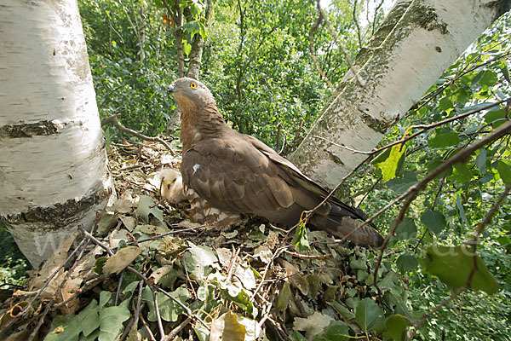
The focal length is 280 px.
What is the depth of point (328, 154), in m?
0.59
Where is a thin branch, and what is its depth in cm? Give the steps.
Position in the image: (133, 132)
Edge pixels: (103, 118), (175, 153)
Apparent size = √((175 − 103)² + (153 − 118)²) = 80 px
Real size ≈ 21.1 cm
Distance = focal length × real size / apparent size = 280 × 21.1 / 80 = 73.8 cm
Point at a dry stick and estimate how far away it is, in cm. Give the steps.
Position in the image: (145, 279)
Edge pixels: (78, 228), (208, 326)
Apparent size = √((208 − 78)² + (326 − 228)²) = 163 px
Real size ≈ 21.6 cm
Distance = focal length × real size / apparent size = 280 × 21.6 / 163 = 37.1 cm
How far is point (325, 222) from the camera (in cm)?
59.5
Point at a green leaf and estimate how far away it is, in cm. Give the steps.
Position in the image: (459, 268)
Edge pixels: (426, 252), (498, 286)
Apparent size = √((498 − 426)² + (286 − 252)²) = 80 px
Real size ≈ 6.3 cm
Distance = focal length × real size / apparent size = 280 × 6.3 / 80 = 22.1 cm
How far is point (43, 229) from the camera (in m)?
0.44
